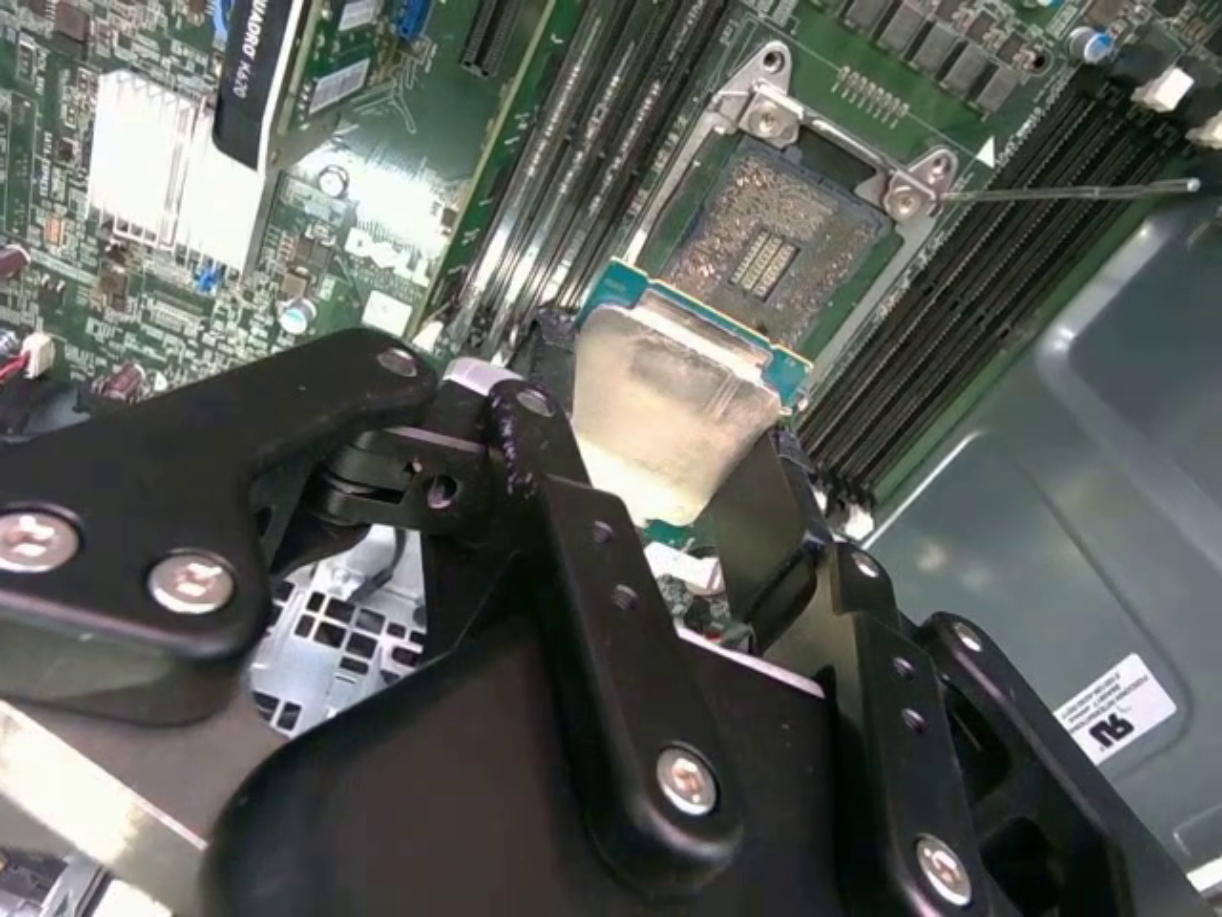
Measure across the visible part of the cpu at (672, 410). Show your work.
Physical size ≈ 3.9 cm
Opposite edges: (575, 358), (745, 450)
Size in pixels = √((745 - 575)² + (450 - 358)²) = 193 px
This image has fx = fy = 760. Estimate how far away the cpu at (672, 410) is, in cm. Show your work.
Depth = focal length · physical size / size in pixels = 760 · 3.9 / 193 = 15.4 cm
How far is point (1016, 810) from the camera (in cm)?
9.3
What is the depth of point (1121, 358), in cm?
21.2
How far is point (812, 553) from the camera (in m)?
0.125
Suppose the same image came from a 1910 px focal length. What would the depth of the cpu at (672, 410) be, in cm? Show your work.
Depth = focal length · physical size / size in pixels = 1910 · 3.9 / 193 = 38.6 cm
